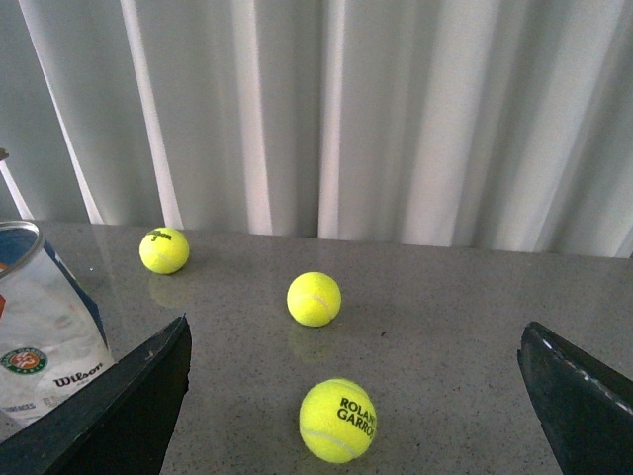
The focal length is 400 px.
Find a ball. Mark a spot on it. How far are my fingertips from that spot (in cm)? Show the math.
Where the fingertips would meet: at (347, 330), depth: about 10.0 cm
Ball: at (337, 413), depth: about 32.0 cm
Forward = object depth - fingertip depth = 32.0 - 10.0 = 22.0 cm
Right of the fingertips: about 0.9 cm
Down from the fingertips: about 11.7 cm
Distance = sqrt(forward^2 + right^2 + down^2) = sqrt(22.0^2 + 0.9^2 + 11.7^2) = 24.9 cm
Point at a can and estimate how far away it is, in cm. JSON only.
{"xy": [53, 343], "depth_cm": 27.5}
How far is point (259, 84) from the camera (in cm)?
56.2
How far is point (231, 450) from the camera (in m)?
0.356
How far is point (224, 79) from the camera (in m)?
0.606
